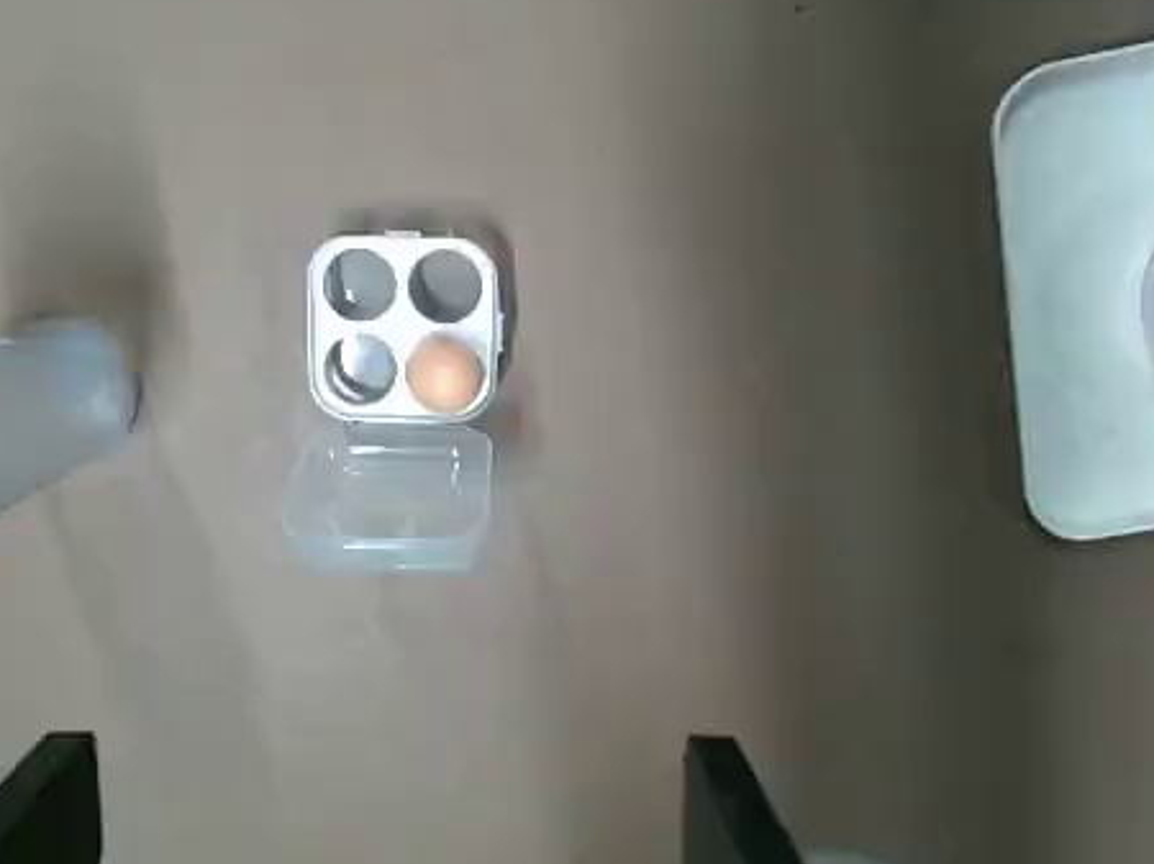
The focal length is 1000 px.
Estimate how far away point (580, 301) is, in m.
0.568
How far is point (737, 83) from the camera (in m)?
0.538
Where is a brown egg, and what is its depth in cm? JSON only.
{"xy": [442, 367], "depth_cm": 53.7}
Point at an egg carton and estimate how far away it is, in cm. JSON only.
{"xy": [385, 290], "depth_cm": 55.8}
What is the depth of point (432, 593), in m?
0.608
